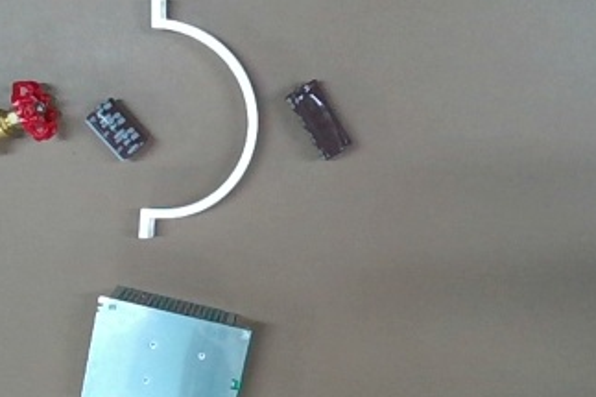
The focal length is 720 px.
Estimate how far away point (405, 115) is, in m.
0.598
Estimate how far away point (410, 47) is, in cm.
58.8
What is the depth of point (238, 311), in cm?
63.1
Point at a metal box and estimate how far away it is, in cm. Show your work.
Pixel: (166, 362)
Edge pixels: (91, 342), (240, 377)
Apparent span = sqrt((240 - 91)^2 + (377 - 342)^2) = 153 px
Physical span: about 12.9 cm
Depth = focal length * physical span / apparent span = 720 * 12.9 / 153 = 60.7 cm
